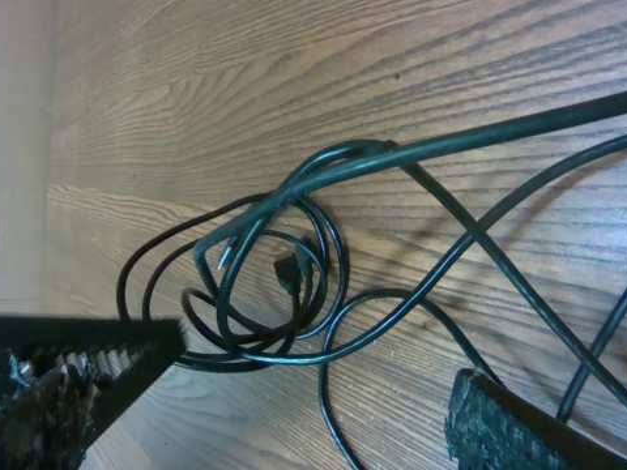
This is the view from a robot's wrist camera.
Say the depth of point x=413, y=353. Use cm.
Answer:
23.6
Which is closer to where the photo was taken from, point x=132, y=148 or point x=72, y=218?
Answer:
point x=132, y=148
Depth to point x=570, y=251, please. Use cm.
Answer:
18.7
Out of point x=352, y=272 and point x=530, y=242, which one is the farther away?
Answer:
point x=352, y=272
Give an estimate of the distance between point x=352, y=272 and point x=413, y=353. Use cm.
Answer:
5.9
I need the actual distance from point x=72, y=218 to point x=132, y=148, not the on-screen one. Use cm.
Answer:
24.4
